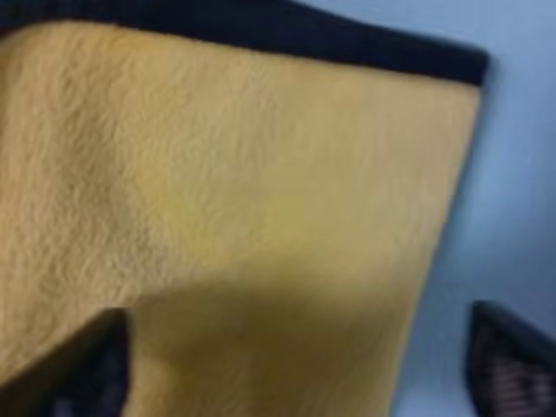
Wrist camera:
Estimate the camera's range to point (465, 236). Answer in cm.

Depth: 15.7 centimeters.

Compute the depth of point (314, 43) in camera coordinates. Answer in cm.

It's roughly 13.5 centimeters from the lens.

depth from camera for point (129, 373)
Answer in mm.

121 millimeters.

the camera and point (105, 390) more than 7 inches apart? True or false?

false

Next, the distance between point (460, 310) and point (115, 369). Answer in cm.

Best guess: 10.3 centimeters.

